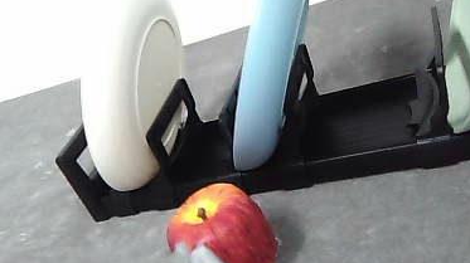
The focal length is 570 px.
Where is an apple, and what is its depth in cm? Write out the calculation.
Pixel: (219, 218)
Opposite edges: (180, 207), (277, 250)
Span in pixels = √((277 − 180)² + (250 − 207)²) = 106 px
Actual span ≈ 7.3 cm
Distance = focal length × actual span ÷ span in pixels = 570 × 7.3 ÷ 106 = 39.3 cm
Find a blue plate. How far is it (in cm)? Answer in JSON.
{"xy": [277, 29], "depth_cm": 37.1}
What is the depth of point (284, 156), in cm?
46.0
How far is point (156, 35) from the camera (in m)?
0.495
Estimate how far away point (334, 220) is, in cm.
41.6
